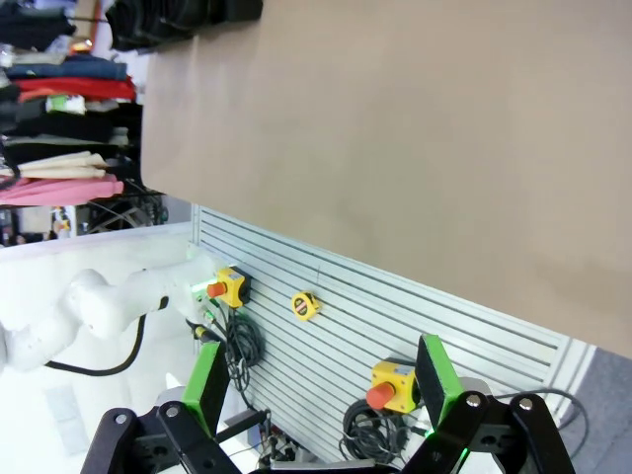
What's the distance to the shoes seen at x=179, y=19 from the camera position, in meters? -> Somewhere near 0.50 m.
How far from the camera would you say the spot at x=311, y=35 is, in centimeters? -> Its depth is about 48 cm.
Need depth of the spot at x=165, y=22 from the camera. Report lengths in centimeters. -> Around 52 cm.
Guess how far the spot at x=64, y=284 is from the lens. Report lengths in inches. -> The spot at x=64, y=284 sits about 61 in away.
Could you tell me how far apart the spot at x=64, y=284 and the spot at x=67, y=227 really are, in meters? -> The distance is about 1.32 m.
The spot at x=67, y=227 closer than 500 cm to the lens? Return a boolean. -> true
